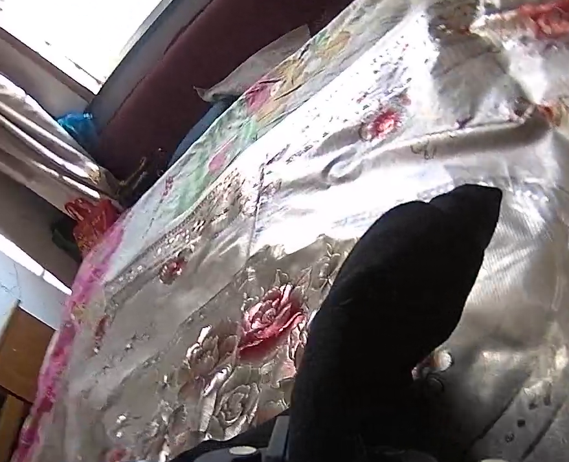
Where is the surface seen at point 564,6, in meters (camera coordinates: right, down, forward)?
(0.298, -0.263, 0.428)

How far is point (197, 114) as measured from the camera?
2.263m

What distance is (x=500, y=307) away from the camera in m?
0.284

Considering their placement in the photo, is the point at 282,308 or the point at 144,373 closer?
the point at 282,308

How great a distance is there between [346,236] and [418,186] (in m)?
0.089

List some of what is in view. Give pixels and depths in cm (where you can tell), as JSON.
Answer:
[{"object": "pants", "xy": [393, 307]}, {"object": "wooden cabinet", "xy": [4, 384], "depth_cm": 146.2}]

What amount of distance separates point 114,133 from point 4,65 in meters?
0.824

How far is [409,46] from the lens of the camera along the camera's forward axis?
656 millimetres

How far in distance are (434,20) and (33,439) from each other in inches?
46.72

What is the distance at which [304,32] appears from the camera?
194.3 centimetres

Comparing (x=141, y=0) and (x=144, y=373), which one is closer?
(x=144, y=373)

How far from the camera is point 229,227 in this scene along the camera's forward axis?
737 mm

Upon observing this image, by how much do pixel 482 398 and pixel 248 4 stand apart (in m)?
2.093

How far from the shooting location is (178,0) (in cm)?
216.8

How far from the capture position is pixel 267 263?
56.9cm

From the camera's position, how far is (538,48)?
1.449 feet

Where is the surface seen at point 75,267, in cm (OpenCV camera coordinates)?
(-123.2, 17.9, 266.6)

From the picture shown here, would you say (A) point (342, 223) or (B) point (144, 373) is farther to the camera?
(B) point (144, 373)
